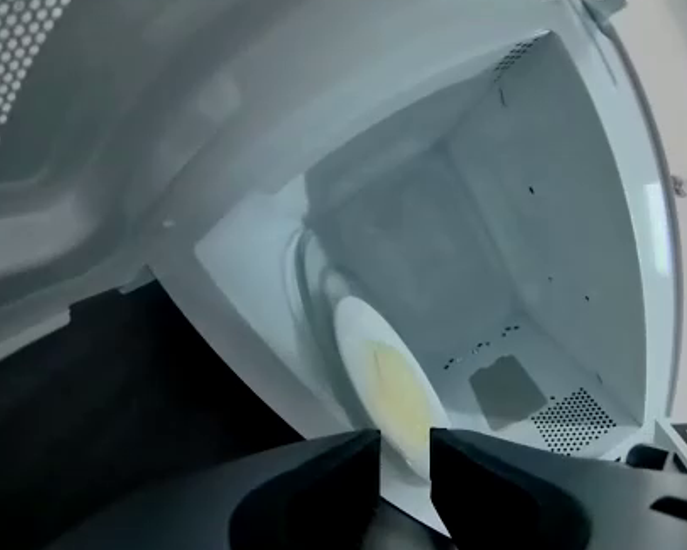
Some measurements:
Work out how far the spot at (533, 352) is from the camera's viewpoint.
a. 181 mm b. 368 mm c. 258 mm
c
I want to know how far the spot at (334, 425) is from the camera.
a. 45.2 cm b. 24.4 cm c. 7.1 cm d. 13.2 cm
d
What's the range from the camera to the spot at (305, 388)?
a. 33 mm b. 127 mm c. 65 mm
b
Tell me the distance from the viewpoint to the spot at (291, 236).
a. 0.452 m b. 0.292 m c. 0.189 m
c
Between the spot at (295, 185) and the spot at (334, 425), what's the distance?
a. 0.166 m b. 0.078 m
a
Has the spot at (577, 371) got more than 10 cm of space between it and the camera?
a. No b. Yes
b
